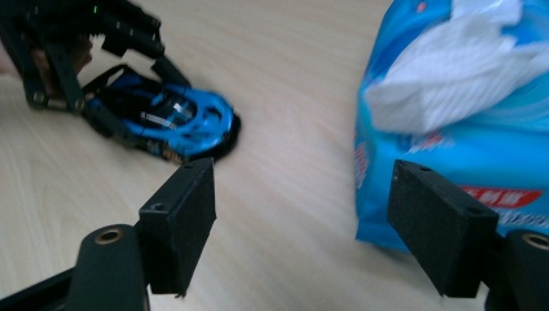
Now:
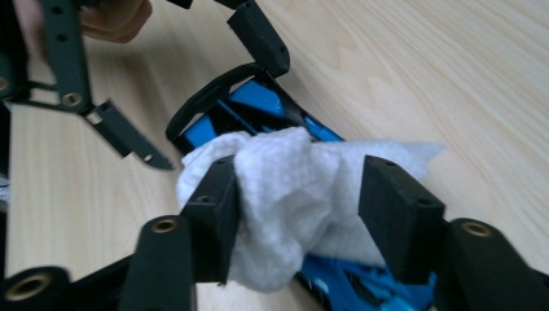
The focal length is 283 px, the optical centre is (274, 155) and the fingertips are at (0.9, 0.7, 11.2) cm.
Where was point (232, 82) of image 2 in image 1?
[108, 72]
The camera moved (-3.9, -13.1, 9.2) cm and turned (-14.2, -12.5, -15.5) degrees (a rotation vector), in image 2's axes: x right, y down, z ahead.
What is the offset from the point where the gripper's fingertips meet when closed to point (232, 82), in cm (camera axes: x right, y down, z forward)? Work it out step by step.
Same point in image 1: (108, 72)
Lens distortion: small
Without the rotation = (108, 72) rotated by (14.2, 12.5, 15.5) degrees = (205, -36)
Disparity in y = -36 − 82 = -118 px
Pixels from centre = -36 − 155 = -191 px
Depth = (focal length × move down − pixels from centre × move ahead) ÷ disparity = (283 × (-13.1) − (-191) × 9.2) ÷ (-118) = (-3707.3 − (-1757.2)) ÷ (-118) = -1950.1 ÷ (-118) = 16.5 cm
Right of the camera = (x − centre x) × depth ÷ focal length = (232 − 274) × 16.5 ÷ 283 = -2.4 cm
Down from the camera = (y − centre y) × depth ÷ focal length = (82 − 155) × 16.5 ÷ 283 = -4.3 cm
Offset = (right, down, depth) − fingertips = (-2.4, -4.3, 16.5) − (0.9, 0.7, 11.2) = (-3.3, -5.0, 5.3) cm
Between the fingers? no
